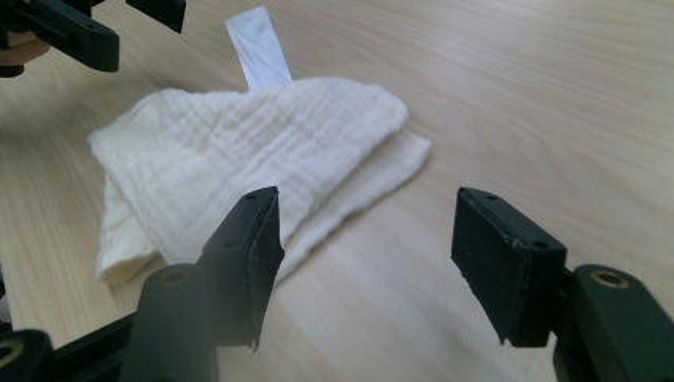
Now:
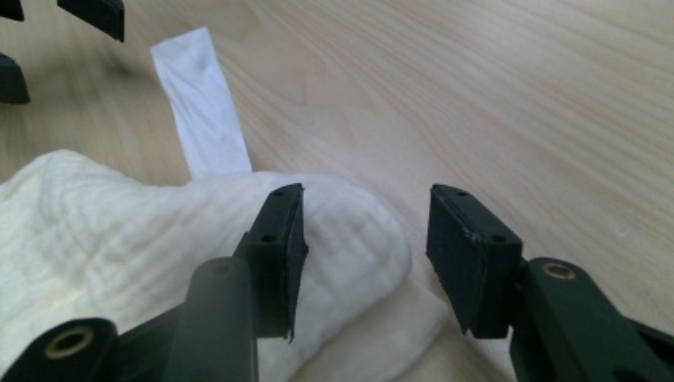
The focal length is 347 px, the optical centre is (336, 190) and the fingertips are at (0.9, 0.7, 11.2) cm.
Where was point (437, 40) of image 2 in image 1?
[409, 22]
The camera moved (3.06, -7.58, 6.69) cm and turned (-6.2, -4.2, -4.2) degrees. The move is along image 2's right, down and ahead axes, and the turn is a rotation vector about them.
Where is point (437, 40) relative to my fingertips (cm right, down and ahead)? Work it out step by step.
Same point in image 1: (409, 22)
Lens distortion: small
Corrected for the turn = (409, 22) rotated by (6.2, 4.2, 4.2) degrees = (456, -24)
Disparity in y = -24 − 40 = -64 px
Pixels from centre = -24 − 190 = -214 px
Depth = (focal length × move down − pixels from centre × move ahead) / disparity = (347 × (-7.58) − (-214) × 6.69) / (-64) = (-2630.26 − (-1431.66)) / (-64) = -1198.6 / (-64) = 18.7 cm
Right of the camera = (x − centre x) × depth / focal length = (437 − 336) × 18.7 / 347 = 5.4 cm
Down from the camera = (y − centre y) × depth / focal length = (40 − 190) × 18.7 / 347 = -8.1 cm
From the fingertips = (right, down, depth) − fingertips = (5.4, -8.1, 18.7) − (0.9, 0.7, 11.2) = (4.5, -8.8, 7.5) cm
Would closing now pinch that exact spot? no
